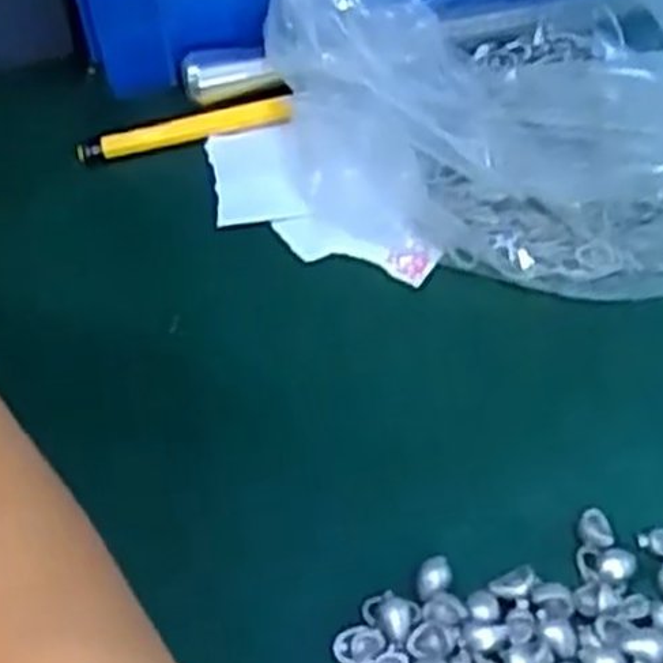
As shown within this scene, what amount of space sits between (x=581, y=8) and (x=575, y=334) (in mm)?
156

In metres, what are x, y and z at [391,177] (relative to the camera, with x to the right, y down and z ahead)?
(0.021, -0.055, 0.383)

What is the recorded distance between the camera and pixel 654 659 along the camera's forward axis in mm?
272

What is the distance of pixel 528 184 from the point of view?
38.6 centimetres

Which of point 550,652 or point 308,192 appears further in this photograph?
point 308,192

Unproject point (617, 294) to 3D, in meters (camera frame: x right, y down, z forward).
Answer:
(0.096, -0.012, 0.364)

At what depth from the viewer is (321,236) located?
1.273 feet

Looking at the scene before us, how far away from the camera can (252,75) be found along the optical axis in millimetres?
427

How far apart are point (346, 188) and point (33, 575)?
209 mm

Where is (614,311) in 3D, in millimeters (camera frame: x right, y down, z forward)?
(94, -7, 360)

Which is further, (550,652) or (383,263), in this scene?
(383,263)

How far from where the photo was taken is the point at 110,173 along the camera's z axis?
16.49 inches

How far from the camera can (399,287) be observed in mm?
370

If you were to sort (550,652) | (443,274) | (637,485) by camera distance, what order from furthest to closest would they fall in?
(443,274), (637,485), (550,652)

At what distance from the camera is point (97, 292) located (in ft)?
1.237

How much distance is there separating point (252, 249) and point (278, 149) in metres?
0.048

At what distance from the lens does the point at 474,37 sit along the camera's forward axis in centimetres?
43.2

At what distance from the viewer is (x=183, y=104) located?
1.432 ft

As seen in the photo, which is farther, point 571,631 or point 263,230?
point 263,230

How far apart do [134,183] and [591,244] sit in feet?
0.569

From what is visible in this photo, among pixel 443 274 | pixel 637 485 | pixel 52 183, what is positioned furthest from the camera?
pixel 52 183

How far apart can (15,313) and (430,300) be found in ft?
0.469
